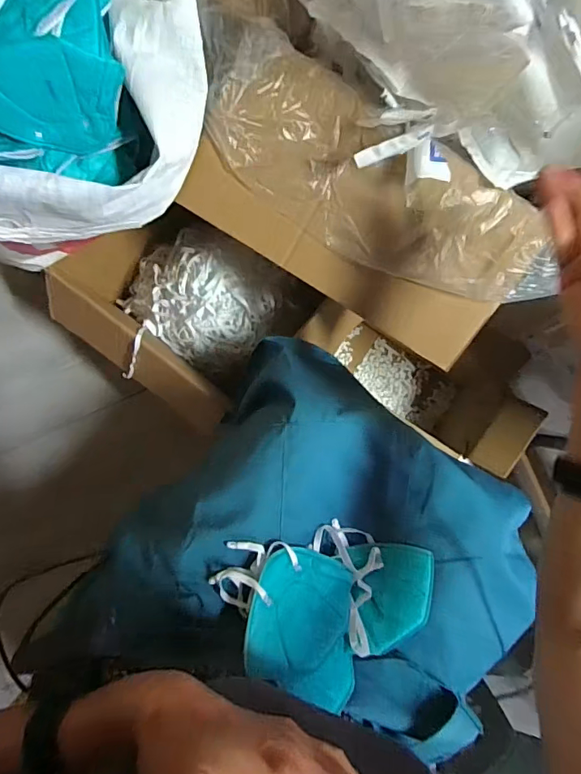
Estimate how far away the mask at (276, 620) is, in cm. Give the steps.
Edge pixels: (302, 546), (303, 700)
Real size ≈ 15.3 cm
Apparent size = √((303 − 302)² + (700 − 546)²) = 154 px
Focal length ≈ 470 px
Depth = focal length × real size ÷ apparent size = 470 × 15.3 ÷ 154 = 46.7 cm
